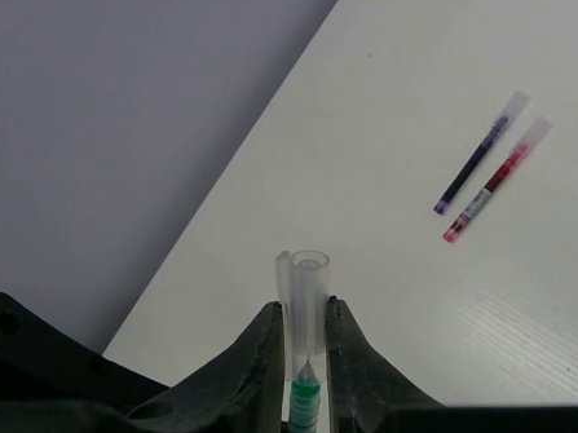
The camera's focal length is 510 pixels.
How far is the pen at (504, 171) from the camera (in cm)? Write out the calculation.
Actual size ≈ 14.0 cm
Edge pixels: (449, 241), (545, 121)
Size in pixels = √((545 − 449)² + (241 − 121)²) = 154 px
Distance from the camera = focal length × actual size ÷ size in pixels = 510 × 14.0 ÷ 154 = 46.4 cm
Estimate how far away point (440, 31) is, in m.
0.58
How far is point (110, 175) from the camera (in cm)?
66.6
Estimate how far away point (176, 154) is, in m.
0.71
